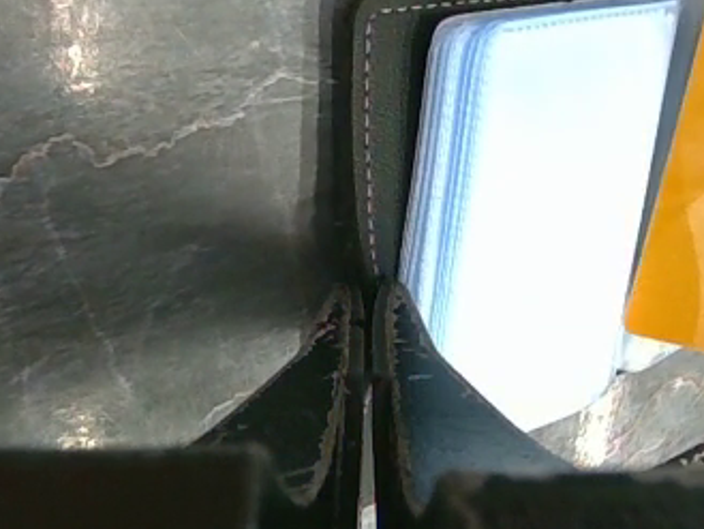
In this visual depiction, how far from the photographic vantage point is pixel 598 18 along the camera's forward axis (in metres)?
0.15

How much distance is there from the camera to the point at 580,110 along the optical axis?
0.15 metres

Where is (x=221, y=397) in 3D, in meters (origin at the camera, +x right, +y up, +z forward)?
(-0.022, -0.022, 0.146)

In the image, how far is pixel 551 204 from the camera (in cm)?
16.1

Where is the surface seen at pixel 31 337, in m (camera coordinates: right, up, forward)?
(-0.045, -0.010, 0.121)

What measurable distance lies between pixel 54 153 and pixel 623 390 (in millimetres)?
171

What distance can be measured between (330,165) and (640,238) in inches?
3.23

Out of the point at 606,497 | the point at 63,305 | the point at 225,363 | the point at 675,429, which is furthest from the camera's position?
the point at 675,429

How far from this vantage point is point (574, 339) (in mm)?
185

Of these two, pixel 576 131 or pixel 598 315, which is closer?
pixel 576 131

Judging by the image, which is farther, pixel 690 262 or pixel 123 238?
pixel 690 262

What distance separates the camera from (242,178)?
13.0 centimetres

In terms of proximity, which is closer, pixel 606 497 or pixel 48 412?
pixel 606 497

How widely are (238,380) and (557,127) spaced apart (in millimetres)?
73

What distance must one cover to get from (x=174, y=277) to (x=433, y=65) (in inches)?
2.13

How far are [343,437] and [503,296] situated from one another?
0.08 meters

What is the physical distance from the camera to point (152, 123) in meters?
0.12

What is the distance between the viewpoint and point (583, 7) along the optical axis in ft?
0.49

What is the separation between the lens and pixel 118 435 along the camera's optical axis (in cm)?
13.7

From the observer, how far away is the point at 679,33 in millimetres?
165

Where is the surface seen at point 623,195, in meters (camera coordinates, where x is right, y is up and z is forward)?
(0.057, 0.014, 0.172)

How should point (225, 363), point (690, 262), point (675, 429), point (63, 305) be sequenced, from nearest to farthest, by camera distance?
point (63, 305) → point (225, 363) → point (690, 262) → point (675, 429)
